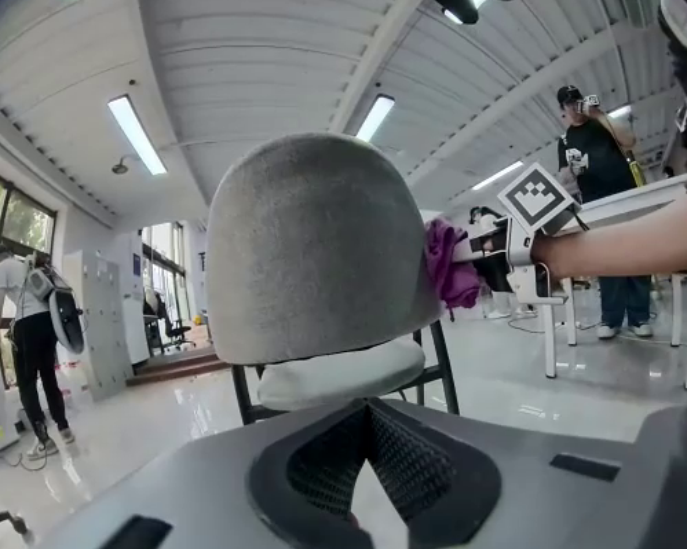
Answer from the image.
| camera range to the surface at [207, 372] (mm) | 2528 |
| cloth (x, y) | [446, 264] |
